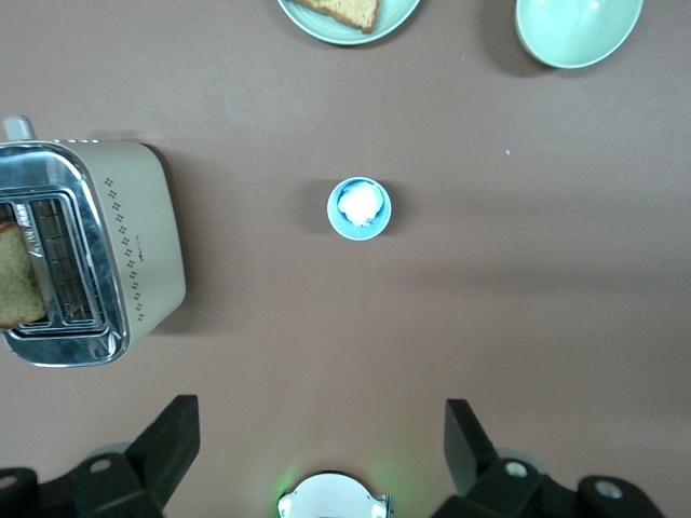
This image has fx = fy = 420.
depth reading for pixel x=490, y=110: 542 millimeters
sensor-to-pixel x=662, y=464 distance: 678 millimeters
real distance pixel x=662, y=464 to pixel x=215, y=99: 888 millimeters
